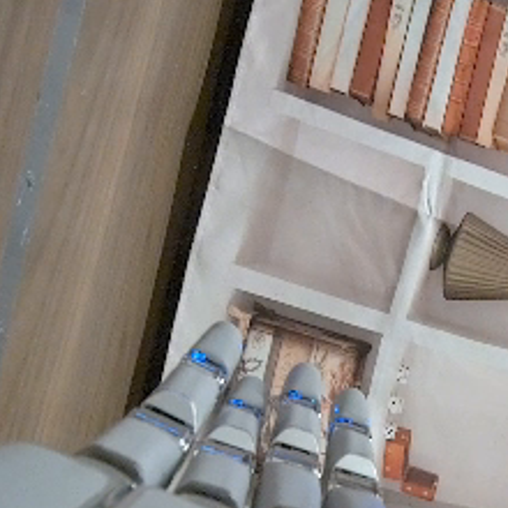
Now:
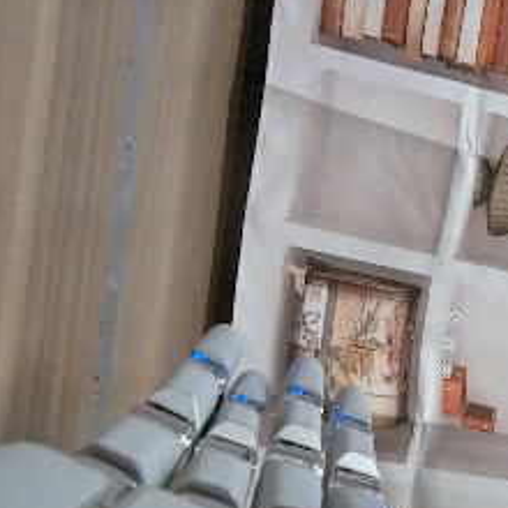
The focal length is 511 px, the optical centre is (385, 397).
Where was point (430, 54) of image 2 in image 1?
[397, 114]
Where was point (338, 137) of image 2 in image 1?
[296, 185]
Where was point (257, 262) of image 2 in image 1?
[199, 301]
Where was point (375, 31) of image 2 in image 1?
[343, 86]
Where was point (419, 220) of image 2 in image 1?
[373, 276]
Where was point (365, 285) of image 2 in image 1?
[313, 336]
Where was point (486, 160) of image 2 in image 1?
[445, 224]
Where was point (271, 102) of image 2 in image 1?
[228, 143]
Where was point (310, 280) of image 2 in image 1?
[255, 326]
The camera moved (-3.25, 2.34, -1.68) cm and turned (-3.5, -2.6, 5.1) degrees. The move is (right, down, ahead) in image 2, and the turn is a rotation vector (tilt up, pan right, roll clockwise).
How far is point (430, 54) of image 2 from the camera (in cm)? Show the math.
In image 1: (397, 114)
Lens distortion: small, but non-square pixels can throw off triangulation
Depth by eye ≈ 47.0 cm
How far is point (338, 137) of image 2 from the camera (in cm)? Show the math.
In image 1: (296, 185)
Lens distortion: small, but non-square pixels can throw off triangulation
Depth by eye ≈ 45.8 cm
